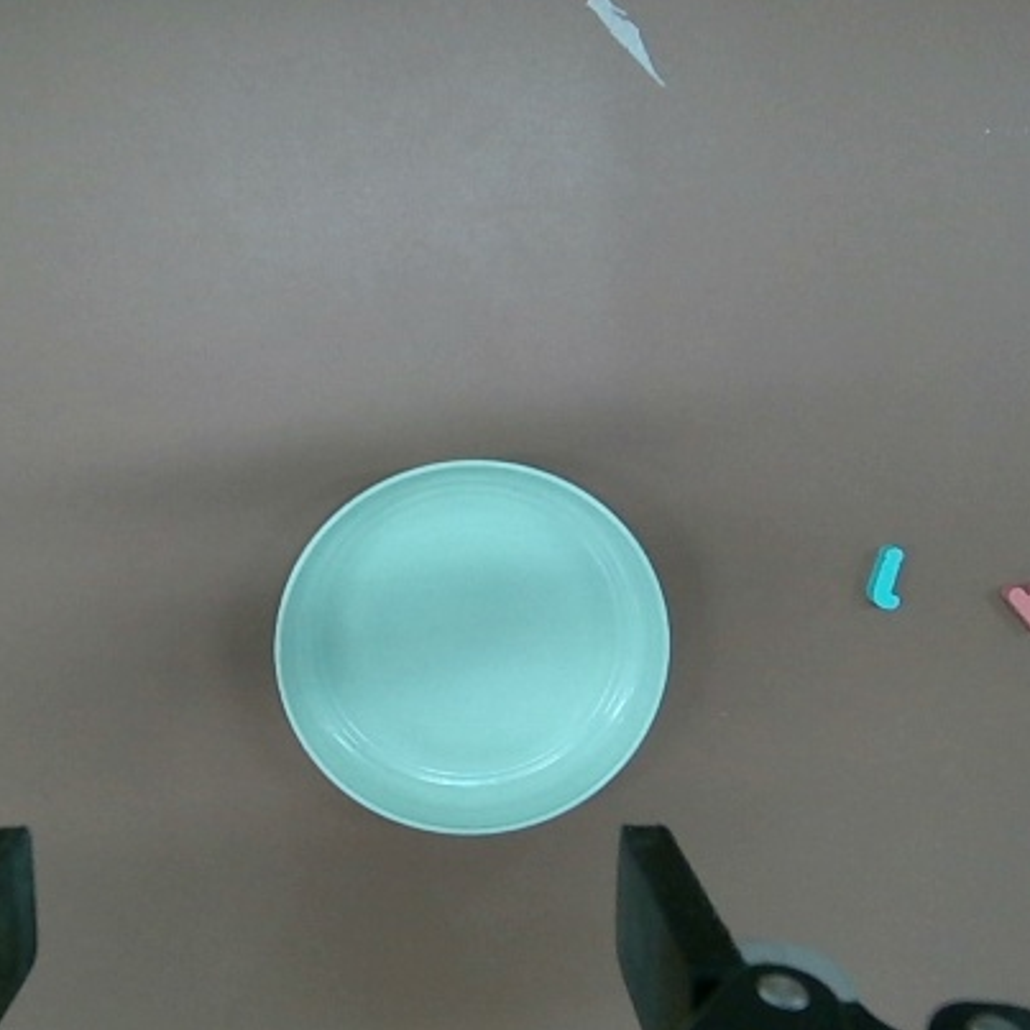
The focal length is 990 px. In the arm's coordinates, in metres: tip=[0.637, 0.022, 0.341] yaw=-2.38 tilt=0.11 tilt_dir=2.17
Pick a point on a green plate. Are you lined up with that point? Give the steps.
Green plate: pixel (471, 630)
Where the gripper would land: (382, 461)
Offset right in the image ≈ 0.045 m
Offset up in the image ≈ -0.088 m
Image right, in the arm's axes = (cos(yaw), sin(yaw)) = (cos(-2.38), sin(-2.38)) = (-0.724, -0.690)
Image up, in the arm's axes = (-sin(yaw), cos(yaw)) = (0.690, -0.724)
Move = offset right × image right + offset up × image up = 0.045 × (-0.724, -0.690) + (-0.088) × (0.690, -0.724) = (-0.093, 0.033) m
Target = tip + move = (0.637, 0.022) + (-0.093, 0.033) = (0.544, 0.055) m
Length of the move = √((-0.093)² + 0.033²) = 0.099 m
Lined up (within 0.02 m)? 0.099 ≥ 0.02, so no
